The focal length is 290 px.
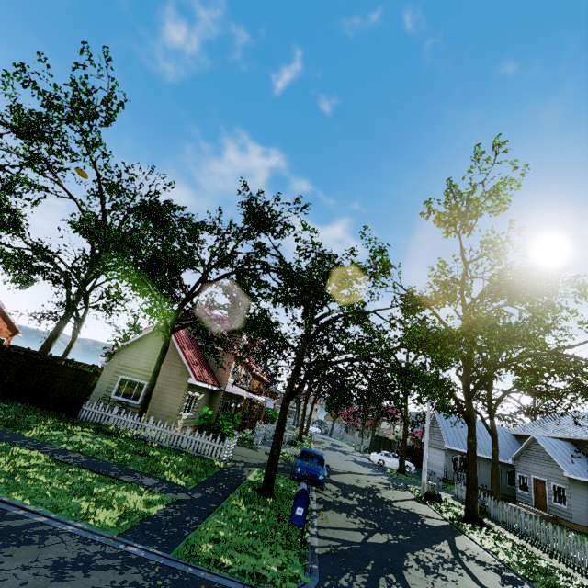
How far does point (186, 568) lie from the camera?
567 cm

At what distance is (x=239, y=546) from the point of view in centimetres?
686

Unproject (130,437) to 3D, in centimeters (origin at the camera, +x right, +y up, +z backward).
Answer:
(-770, -675, -1380)

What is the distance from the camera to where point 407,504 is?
16.1 m

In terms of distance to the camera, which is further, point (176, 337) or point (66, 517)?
point (176, 337)

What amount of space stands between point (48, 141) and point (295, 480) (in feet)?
70.5

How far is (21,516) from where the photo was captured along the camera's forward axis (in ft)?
19.7

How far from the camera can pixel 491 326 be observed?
51.8 ft

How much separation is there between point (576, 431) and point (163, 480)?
106ft

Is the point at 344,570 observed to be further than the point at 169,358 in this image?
No

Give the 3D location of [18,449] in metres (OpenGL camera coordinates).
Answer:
(-8.60, -4.87, -9.19)

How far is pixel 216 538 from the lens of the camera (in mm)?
7051

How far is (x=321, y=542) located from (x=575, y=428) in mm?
29827

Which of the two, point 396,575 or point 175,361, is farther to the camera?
point 175,361

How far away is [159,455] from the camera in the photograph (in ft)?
40.1

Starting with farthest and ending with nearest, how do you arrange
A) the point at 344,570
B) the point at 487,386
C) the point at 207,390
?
the point at 487,386 > the point at 207,390 > the point at 344,570

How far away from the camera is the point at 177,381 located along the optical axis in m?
19.0

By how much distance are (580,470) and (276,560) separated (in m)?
26.6

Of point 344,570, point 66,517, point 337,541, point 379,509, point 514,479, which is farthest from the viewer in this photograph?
point 514,479

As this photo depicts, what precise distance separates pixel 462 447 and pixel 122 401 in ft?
100.0

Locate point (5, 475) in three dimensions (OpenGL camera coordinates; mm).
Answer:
(-7379, -4634, -7508)

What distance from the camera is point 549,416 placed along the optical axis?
32.3 m

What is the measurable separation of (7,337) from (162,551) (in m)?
36.5
